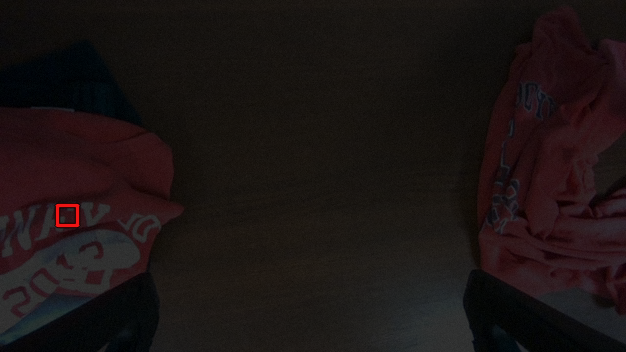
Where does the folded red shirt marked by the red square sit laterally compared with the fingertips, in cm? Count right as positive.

-20.7

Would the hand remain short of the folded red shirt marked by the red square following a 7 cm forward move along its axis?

yep

